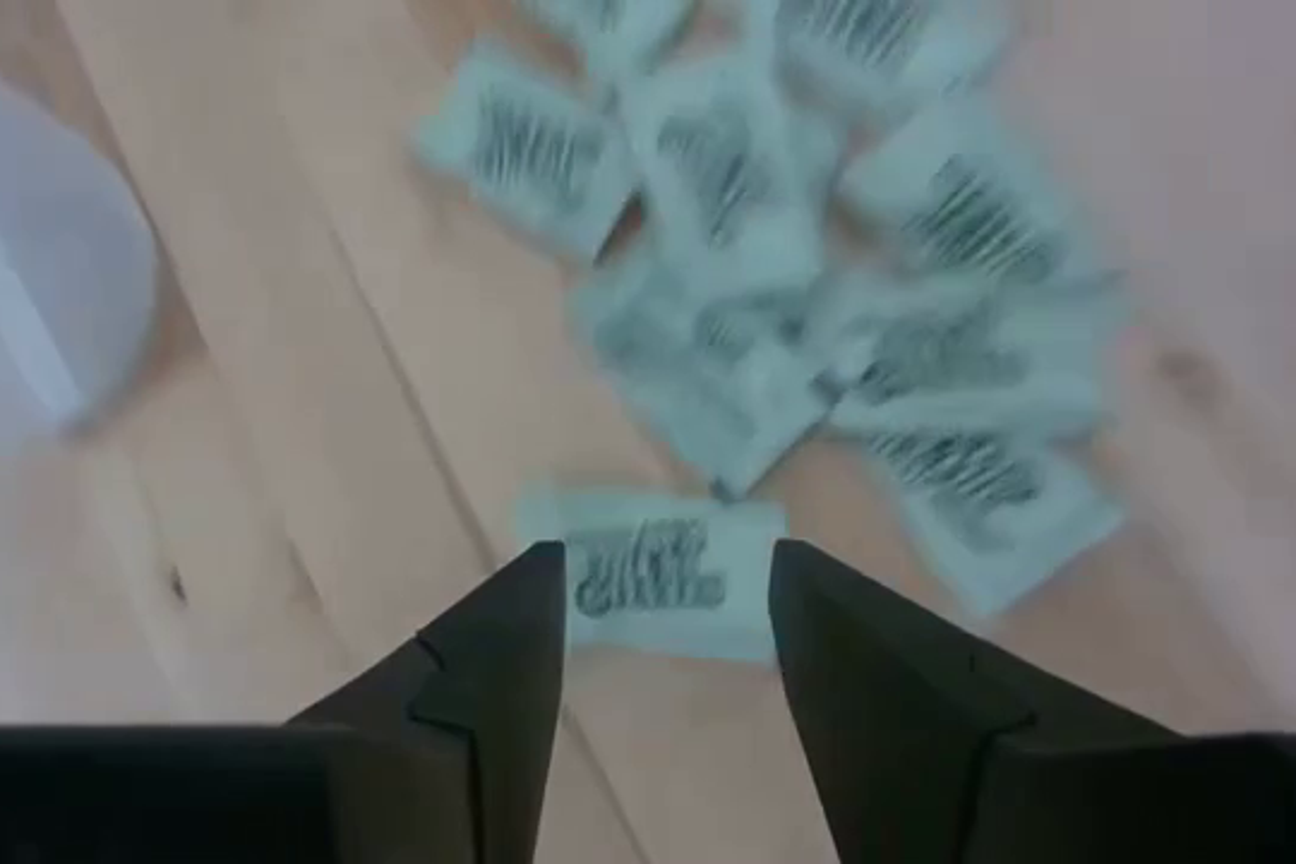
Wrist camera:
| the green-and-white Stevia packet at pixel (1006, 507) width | 3.2 cm |
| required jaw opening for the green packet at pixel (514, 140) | 3.3 cm |
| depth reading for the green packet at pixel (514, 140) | 19.0 cm |
